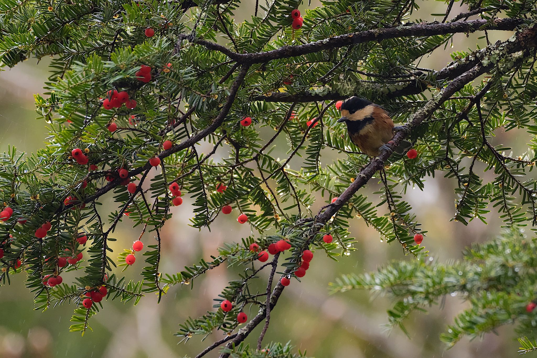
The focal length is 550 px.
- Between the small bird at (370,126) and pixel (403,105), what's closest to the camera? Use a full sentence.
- Between the small bird at (370,126) and pixel (403,105), the one closer to the camera is pixel (403,105).
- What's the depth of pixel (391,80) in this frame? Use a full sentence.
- In camera coordinates, pixel (391,80) has a depth of 0.495m.
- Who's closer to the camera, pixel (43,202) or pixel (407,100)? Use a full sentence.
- For pixel (43,202) versus pixel (407,100), closer to the camera is pixel (43,202).
